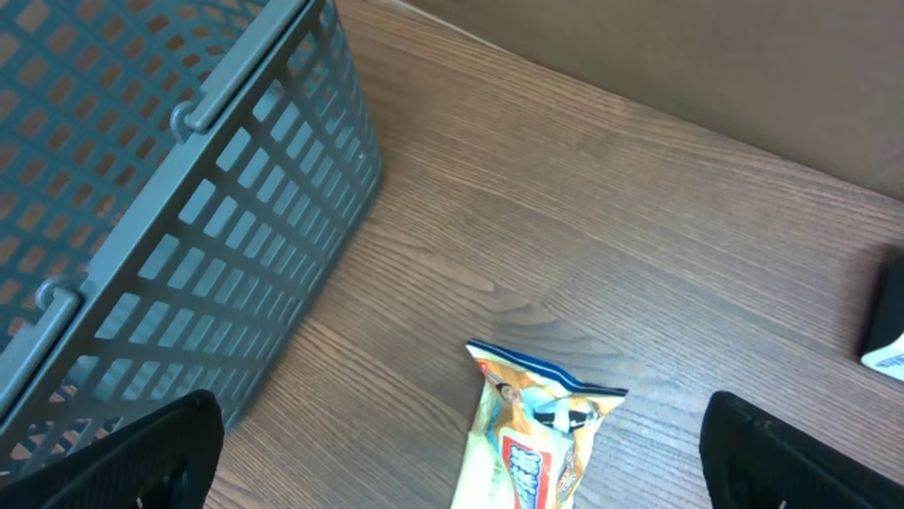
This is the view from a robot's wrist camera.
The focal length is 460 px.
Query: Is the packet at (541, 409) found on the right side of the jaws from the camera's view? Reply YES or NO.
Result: YES
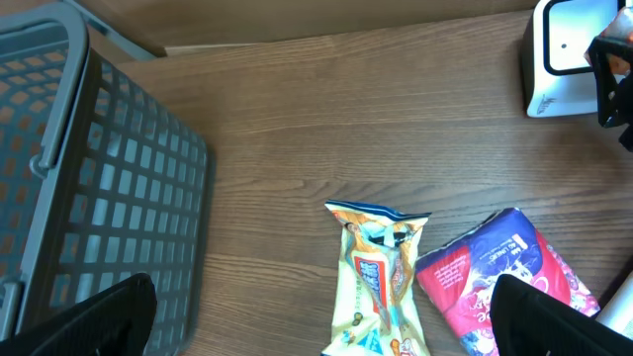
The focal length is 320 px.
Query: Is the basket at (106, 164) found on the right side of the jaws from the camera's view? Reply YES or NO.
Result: NO
